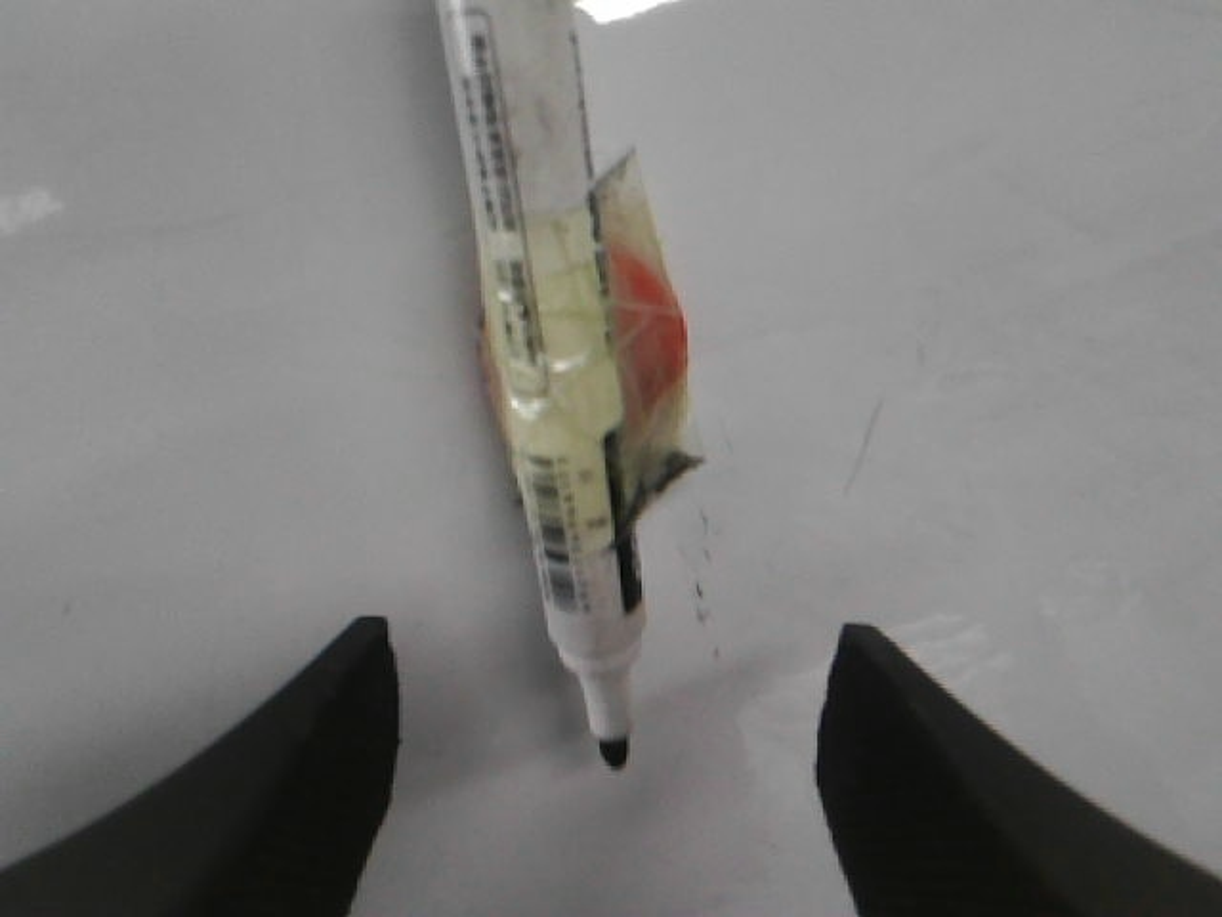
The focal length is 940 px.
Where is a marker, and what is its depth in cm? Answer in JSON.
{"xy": [510, 48], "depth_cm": 10.0}
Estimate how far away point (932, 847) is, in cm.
8.4
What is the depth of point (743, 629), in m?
0.159
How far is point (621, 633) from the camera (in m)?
0.135
